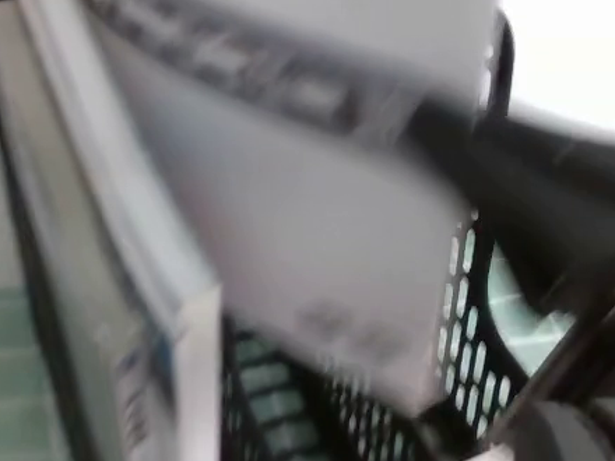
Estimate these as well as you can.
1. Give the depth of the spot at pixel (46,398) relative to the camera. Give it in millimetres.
556 mm
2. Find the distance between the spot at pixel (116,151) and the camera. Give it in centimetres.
27.3 cm
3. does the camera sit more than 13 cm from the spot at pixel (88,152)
Yes
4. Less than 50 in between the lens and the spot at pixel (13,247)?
Yes
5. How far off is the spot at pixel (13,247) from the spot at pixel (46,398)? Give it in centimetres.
10.9 cm
